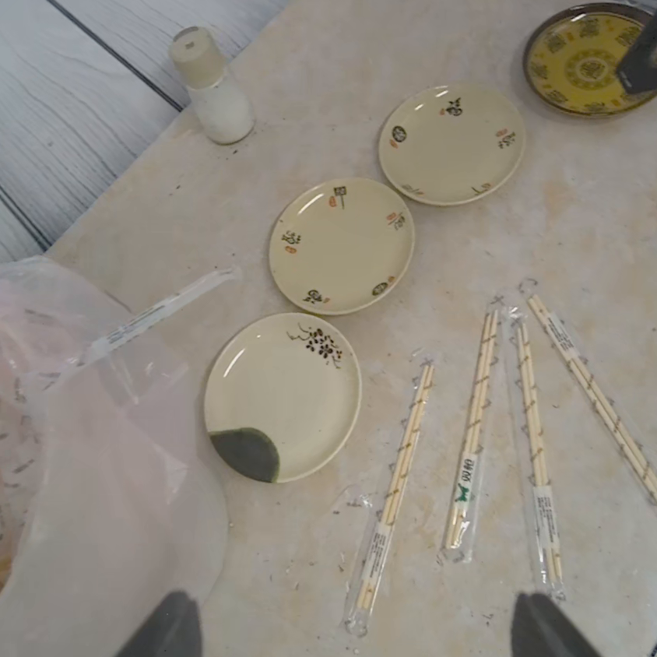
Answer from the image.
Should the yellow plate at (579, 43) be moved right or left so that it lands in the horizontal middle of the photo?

left

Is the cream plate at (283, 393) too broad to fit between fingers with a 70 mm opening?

yep

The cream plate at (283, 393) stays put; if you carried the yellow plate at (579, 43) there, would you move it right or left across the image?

left

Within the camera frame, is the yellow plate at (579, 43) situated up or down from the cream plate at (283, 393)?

up

